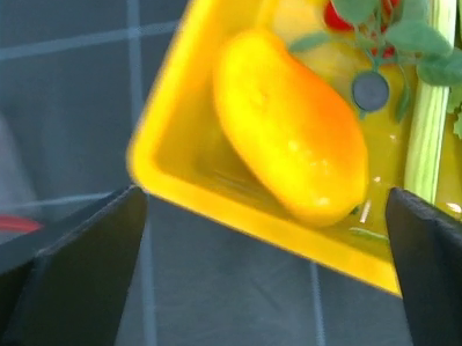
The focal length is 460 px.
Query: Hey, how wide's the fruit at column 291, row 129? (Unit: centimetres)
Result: approximately 6.0 centimeters
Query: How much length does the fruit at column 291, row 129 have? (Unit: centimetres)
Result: approximately 10.9 centimeters
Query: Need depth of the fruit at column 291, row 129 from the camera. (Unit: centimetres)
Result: approximately 22.4 centimeters
